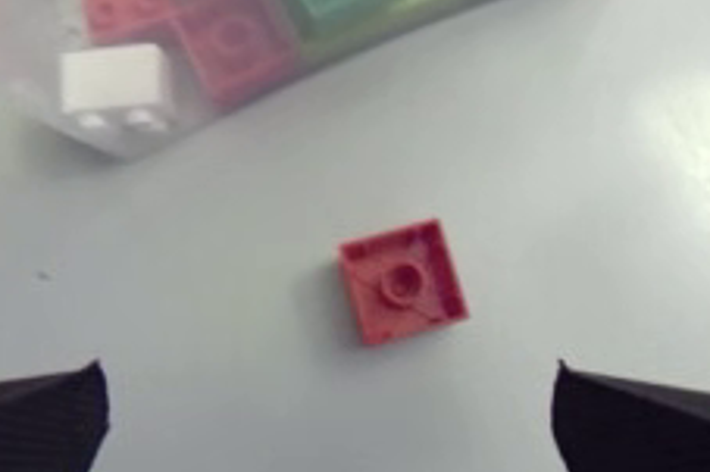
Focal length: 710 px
Q: How broad is the small red square duplo brick at (401, 282) (cm)? Return JSON.
A: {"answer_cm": 3.2}
Q: what depth is the small red square duplo brick at (401, 282) at
(Unit: cm) Return JSON.
A: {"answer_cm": 21.6}
